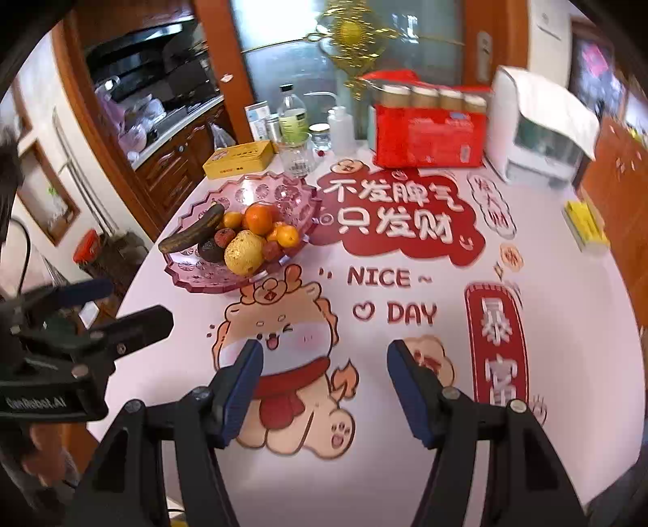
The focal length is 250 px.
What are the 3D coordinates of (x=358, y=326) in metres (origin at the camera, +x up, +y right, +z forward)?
(-0.061, 0.044, 0.319)

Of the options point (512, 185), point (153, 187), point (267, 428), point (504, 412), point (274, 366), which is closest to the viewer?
point (504, 412)

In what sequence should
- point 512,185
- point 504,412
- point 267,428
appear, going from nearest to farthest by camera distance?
point 504,412, point 267,428, point 512,185

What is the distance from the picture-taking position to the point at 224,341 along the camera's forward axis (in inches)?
12.94

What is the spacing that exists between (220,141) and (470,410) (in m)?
2.048

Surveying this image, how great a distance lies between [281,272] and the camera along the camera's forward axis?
1.265ft

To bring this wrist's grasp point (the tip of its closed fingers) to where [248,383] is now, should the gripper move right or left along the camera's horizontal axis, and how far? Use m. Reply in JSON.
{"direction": "left", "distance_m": 0.035}

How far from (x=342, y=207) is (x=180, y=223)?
0.310 meters

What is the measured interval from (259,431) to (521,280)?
1.480 ft

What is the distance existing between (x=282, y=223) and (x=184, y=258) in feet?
0.594

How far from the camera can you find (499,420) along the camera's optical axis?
63 millimetres

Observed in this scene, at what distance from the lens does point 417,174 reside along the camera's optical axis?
1.639 feet

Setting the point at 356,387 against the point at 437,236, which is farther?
the point at 437,236

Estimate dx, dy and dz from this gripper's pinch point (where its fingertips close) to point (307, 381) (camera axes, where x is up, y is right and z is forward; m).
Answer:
(-0.088, -0.023, 0.156)

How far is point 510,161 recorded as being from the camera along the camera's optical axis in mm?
407

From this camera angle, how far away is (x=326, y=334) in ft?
1.043

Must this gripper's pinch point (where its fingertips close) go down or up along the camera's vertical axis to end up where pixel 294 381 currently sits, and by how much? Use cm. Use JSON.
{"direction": "down", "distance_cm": 9.0}

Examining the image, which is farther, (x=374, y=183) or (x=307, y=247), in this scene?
(x=374, y=183)

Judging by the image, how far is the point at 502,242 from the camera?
1.199 feet

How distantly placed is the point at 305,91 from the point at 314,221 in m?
0.503

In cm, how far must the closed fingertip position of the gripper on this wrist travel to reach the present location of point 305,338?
19.5

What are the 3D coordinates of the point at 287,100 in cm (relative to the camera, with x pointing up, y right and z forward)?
(44.9, -9.4, 49.9)

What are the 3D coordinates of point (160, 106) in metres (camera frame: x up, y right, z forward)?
(1.161, -1.106, 1.081)

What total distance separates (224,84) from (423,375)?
811 mm

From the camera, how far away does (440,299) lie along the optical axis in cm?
32.4

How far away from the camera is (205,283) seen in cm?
33.6

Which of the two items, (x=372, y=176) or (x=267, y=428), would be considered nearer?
(x=267, y=428)
